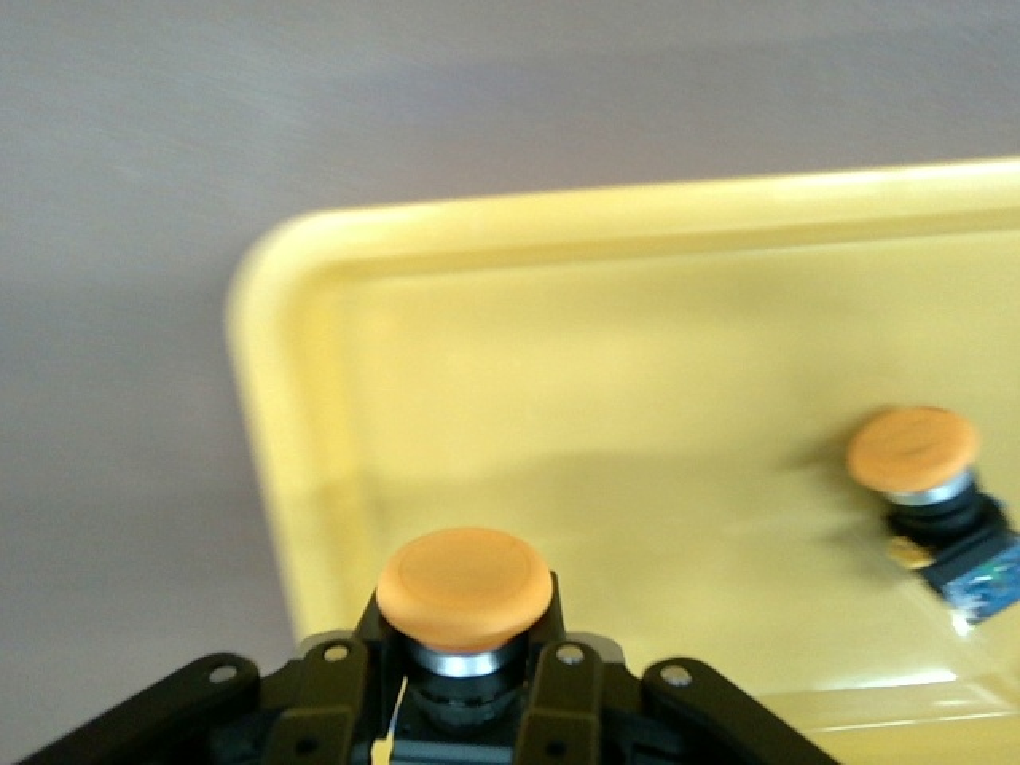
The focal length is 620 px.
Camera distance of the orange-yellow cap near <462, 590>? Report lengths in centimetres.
14 centimetres
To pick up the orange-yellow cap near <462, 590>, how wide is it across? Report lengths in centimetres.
4 centimetres
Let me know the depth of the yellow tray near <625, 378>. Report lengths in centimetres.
22 centimetres
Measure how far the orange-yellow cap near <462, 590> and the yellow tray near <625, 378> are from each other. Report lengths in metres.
0.11 metres
